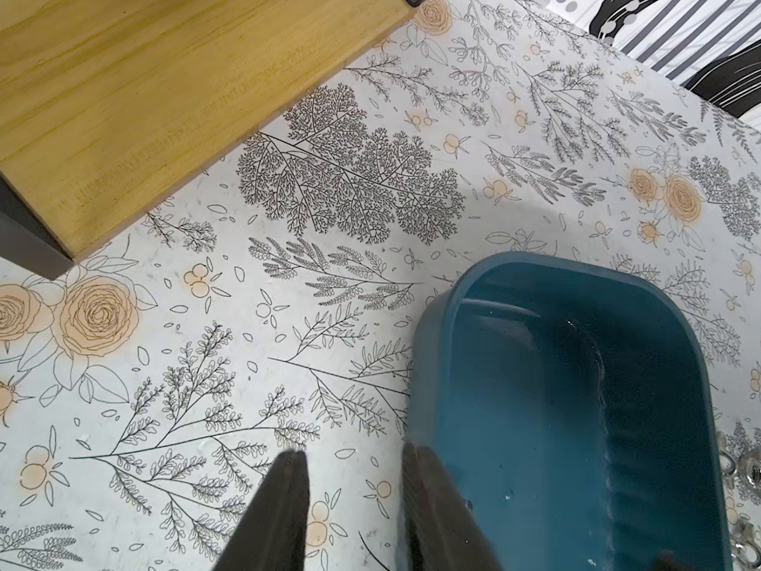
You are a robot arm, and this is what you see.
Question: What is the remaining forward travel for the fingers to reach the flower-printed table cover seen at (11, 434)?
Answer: 0.070 metres

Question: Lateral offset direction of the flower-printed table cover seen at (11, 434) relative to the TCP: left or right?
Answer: left

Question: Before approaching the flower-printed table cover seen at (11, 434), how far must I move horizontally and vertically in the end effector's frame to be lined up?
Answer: 0.156 metres to the left, 0.079 metres down

